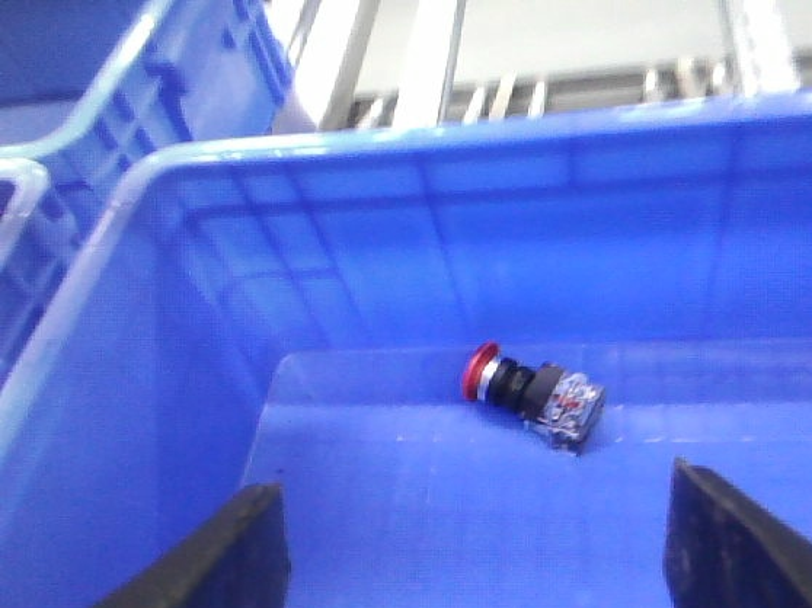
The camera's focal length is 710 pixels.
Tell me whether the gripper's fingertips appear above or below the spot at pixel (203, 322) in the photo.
Below
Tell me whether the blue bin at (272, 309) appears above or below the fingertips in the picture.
Above
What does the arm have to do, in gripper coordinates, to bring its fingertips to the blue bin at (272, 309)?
Left: 4.7 inches, down: 2.7 inches and forward: 12.3 inches
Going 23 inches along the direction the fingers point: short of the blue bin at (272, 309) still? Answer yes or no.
No
